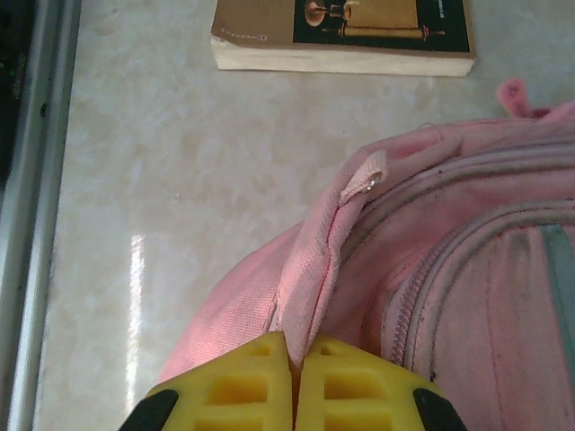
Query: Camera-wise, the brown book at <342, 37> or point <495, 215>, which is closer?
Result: The nearer one is point <495, 215>.
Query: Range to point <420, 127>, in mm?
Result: 275 millimeters from the camera.
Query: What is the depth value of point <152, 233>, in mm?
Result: 251 millimeters from the camera.
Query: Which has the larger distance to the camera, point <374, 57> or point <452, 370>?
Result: Point <374, 57>, I'd say.
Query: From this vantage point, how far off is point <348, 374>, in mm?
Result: Somewhere near 71 millimeters.
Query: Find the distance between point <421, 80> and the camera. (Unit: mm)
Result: Maybe 289 millimeters.
